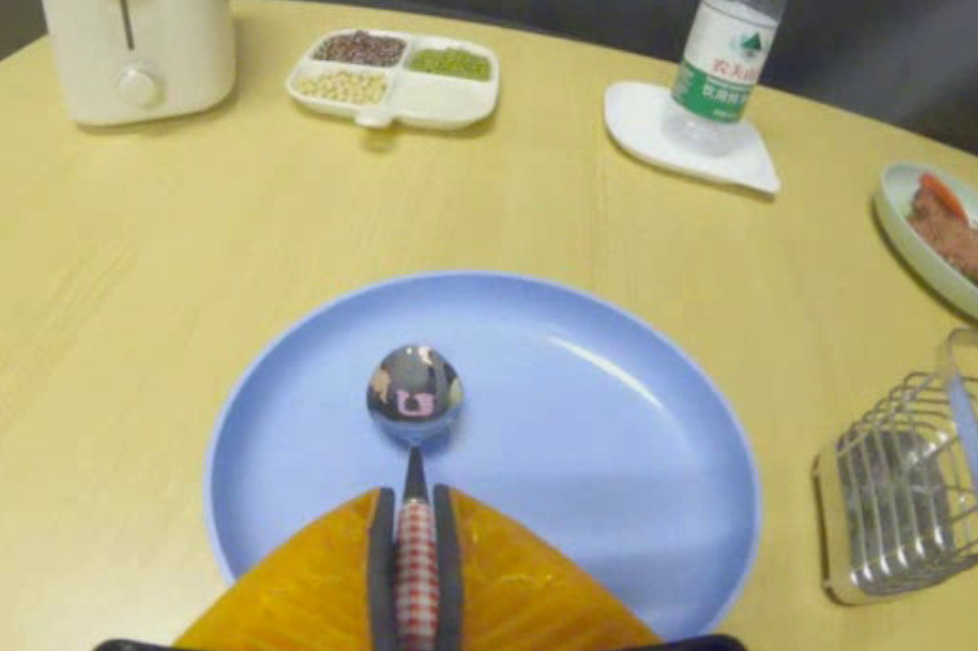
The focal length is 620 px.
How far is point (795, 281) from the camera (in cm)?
34.5
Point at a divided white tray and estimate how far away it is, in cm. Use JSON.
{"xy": [422, 99], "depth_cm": 43.9}
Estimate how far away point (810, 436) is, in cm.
24.8
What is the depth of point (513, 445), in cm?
23.1
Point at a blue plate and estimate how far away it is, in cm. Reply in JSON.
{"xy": [591, 445], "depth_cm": 23.1}
